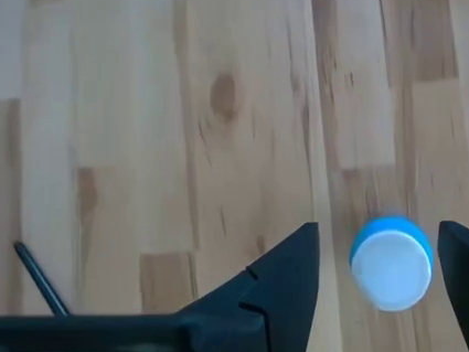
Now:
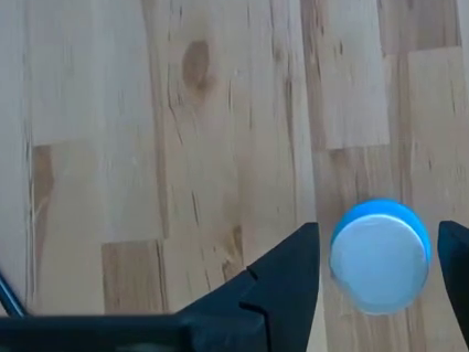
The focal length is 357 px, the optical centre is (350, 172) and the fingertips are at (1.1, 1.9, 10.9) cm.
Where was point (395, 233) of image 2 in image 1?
[403, 246]
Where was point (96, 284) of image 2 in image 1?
[135, 291]
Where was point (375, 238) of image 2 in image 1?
[391, 250]
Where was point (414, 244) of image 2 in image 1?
[419, 255]
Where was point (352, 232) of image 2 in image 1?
[367, 245]
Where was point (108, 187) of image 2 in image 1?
[145, 204]
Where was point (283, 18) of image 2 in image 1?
[300, 53]
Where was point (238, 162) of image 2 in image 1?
[261, 182]
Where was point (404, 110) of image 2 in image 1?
[408, 134]
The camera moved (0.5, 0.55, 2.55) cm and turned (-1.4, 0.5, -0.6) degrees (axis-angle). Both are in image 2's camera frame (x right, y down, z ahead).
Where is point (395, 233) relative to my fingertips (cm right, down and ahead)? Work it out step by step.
In image 1: (403, 246)
Lens distortion: small
Corrected for the turn = (403, 246) rotated by (1.4, -0.5, 0.6) degrees = (399, 237)
Disparity in x = 399 - 395 = 4 px, too small to triangulate
Estimated depth ≈ 9.4 cm
Right of the camera = (x - centre x) × depth / focal length = (395 - 350) × 9.4 / 357 = 1.2 cm
Down from the camera = (y - centre y) × depth / focal length = (233 - 172) × 9.4 / 357 = 1.6 cm
Offset = (right, down, depth) - fingertips = (1.2, 1.6, 9.4) - (1.1, 1.9, 10.9) = (0.1, -0.3, -1.5) cm
Is that point where the fingertips would close? yes
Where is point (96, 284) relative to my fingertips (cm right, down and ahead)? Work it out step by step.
In image 1: (135, 291)
Lens distortion: small
Corrected for the turn = (135, 291) rotated by (1.4, -0.5, 0.6) degrees = (131, 280)
Disparity in x = 131 - 96 = 35 px
Pixels from centre = 131 - 350 = -219 px
Depth = (focal length × move right - pixels from centre × move ahead) / disparity = (357 × 0.5 - (-219) × 2.55) / 35 = (178.5 - (-558.45)) / 35 = 736.95 / 35 = 21.1 cm
Right of the camera ≈ -15.3 cm
Down from the camera ≈ 6.6 cm
Offset = (right, down, depth) - fingertips = (-15.3, 6.6, 21.1) - (1.1, 1.9, 10.9) = (-16.4, 4.7, 10.2) cm
Is that point where the fingertips would close? no
